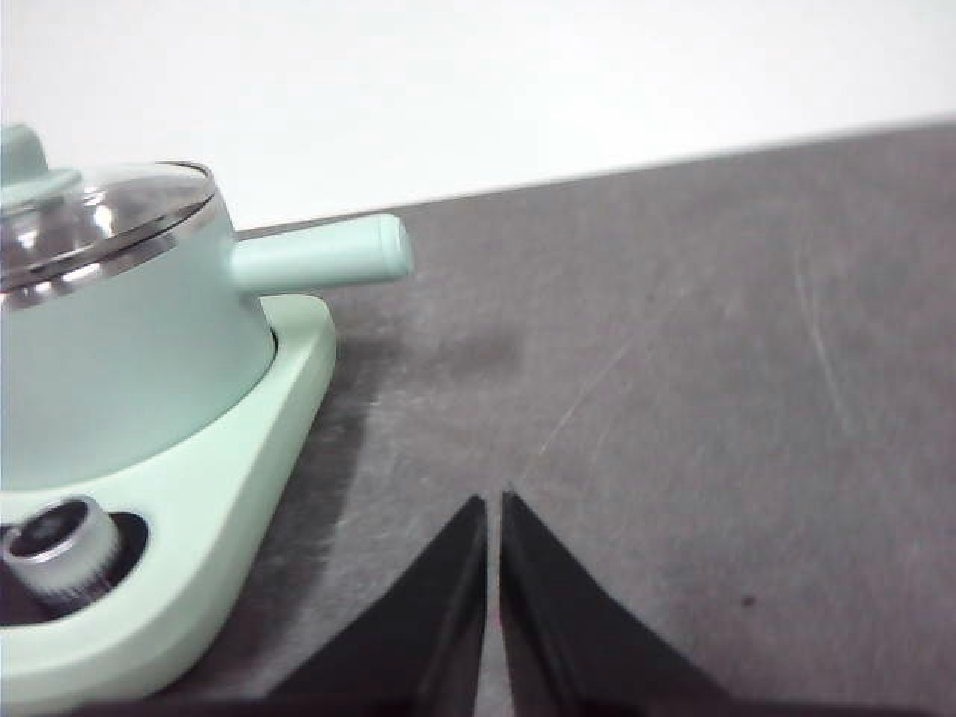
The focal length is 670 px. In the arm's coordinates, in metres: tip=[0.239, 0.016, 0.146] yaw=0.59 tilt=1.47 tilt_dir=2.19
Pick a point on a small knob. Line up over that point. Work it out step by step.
Small knob: pixel (26, 163)
Where the gripper would land: below the picture
Gap right in the picture ≈ -0.187 m
Gap up in the picture ≈ 0.197 m
Picture right, in the arm's axes = (cos(yaw), sin(yaw)) = (cos(0.59), sin(0.59)) = (0.831, 0.556)
Picture up, in the arm's axes = (-sin(yaw), cos(yaw)) = (-0.556, 0.831)
Move = gap right * picture right + gap up * picture up = -0.187 * (0.831, 0.556) + 0.197 * (-0.556, 0.831) = (-0.265, 0.060) m
Target = tip + move = (0.239, 0.016) + (-0.265, 0.060) = (-0.026, 0.076) m
Length of the move = sqrt((-0.265)^2 + 0.060^2) = 0.272 m
Lined up before the move (within 0.02 m)? 0.272 >= 0.02, so no
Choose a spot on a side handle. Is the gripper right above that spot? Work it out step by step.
Side handle: pixel (321, 253)
Where the gripper would land: below the picture
Gap right in the picture ≈ -0.078 m
Gap up in the picture ≈ 0.197 m
Picture right, in the arm's axes = (cos(yaw), sin(yaw)) = (cos(0.59), sin(0.59)) = (0.831, 0.556)
Picture up, in the arm's axes = (-sin(yaw), cos(yaw)) = (-0.556, 0.831)
Move = gap right * picture right + gap up * picture up = -0.078 * (0.831, 0.556) + 0.197 * (-0.556, 0.831) = (-0.174, 0.120) m
Target = tip + move = (0.239, 0.016) + (-0.174, 0.120) = (0.065, 0.136) m
Length of the move = sqrt((-0.174)^2 + 0.120^2) = 0.211 m
Lined up (within 0.02 m)? 0.211 >= 0.02, so no
